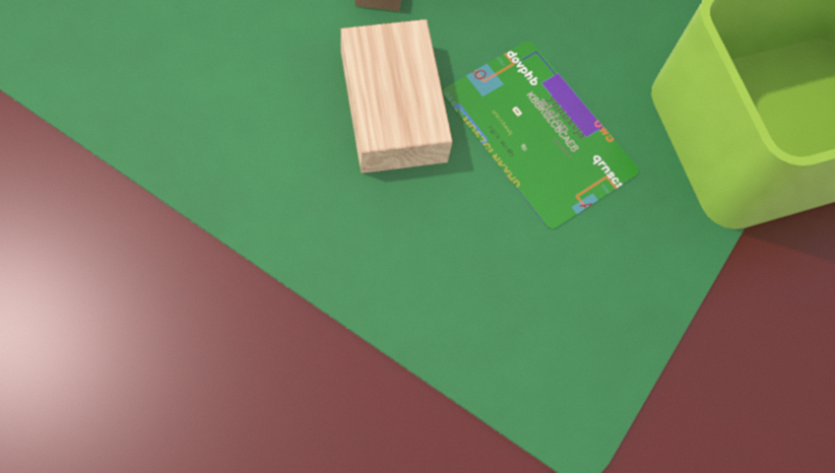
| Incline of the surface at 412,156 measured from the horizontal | 90 deg |
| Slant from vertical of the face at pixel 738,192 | 0 deg |
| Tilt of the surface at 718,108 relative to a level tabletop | 90 deg |
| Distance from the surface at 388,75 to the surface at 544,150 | 0.080 m |
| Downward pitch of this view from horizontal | 68 deg |
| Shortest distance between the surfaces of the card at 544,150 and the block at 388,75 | 0.005 m |
